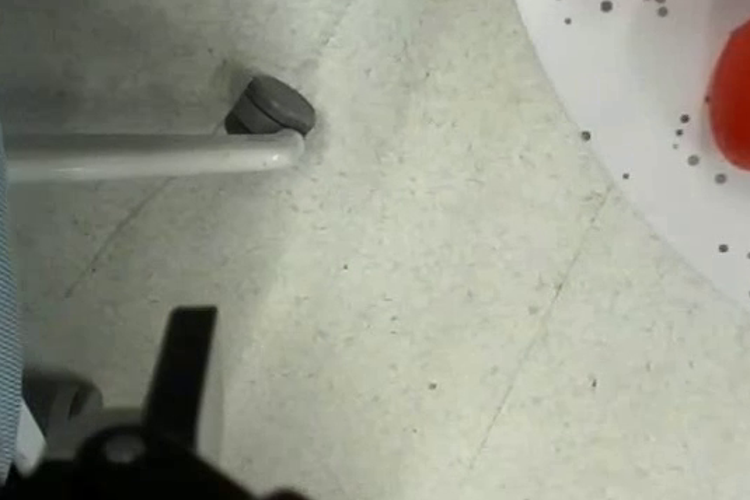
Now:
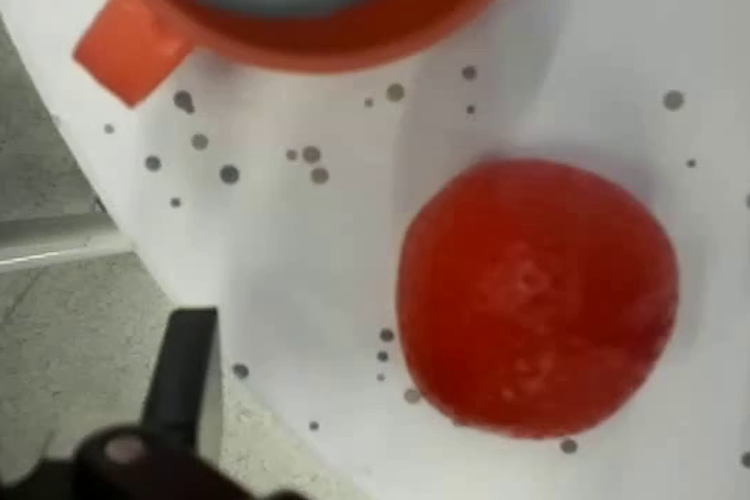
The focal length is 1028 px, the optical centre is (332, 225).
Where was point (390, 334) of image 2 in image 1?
[688, 117]
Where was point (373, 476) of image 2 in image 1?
[656, 213]
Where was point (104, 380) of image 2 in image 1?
[204, 290]
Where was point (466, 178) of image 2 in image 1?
out of view
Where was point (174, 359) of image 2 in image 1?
on the gripper
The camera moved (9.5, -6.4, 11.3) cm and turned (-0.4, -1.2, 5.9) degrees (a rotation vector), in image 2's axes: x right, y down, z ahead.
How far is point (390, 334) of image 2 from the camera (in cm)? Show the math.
Same point in image 1: (688, 117)
Lens distortion: small
Without the rotation = (688, 117) rotated by (0.4, 1.2, -5.9) degrees = (699, 71)
Shift in x = 699 - 390 = 309 px
Pixels from centre = 699 - 332 = 367 px
Depth = (focal length * move right - pixels from centre * move ahead) / shift = (1028 * 9.5 - 367 * 11.3) / 309 = (9766 - 4147.1) / 309 = 5618.9 / 309 = 18.2 cm
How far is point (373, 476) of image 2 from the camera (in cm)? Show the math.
Same point in image 1: (656, 213)
Lens distortion: small
Without the rotation = (656, 213) rotated by (0.4, 1.2, -5.9) degrees = (677, 171)
Shift in y = 171 - 476 = -305 px
Pixels from centre = 171 - 225 = -54 px
Depth = (focal length * move down - pixels from centre * move ahead) / shift = (1028 * (-6.4) - (-54) * 11.3) / (-305) = (-6579.2 - (-610.2)) / (-305) = -5969 / (-305) = 19.6 cm
